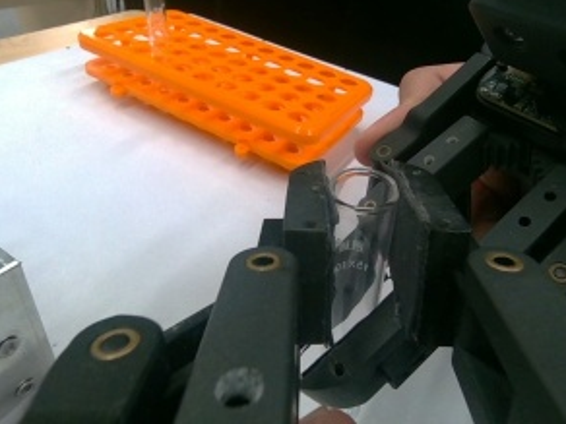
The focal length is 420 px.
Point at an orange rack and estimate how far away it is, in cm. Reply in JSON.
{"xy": [258, 93], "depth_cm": 32.9}
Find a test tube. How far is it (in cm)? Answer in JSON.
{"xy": [363, 186], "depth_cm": 11.7}
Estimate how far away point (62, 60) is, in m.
0.423
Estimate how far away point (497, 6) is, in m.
0.119
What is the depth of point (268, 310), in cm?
6.2
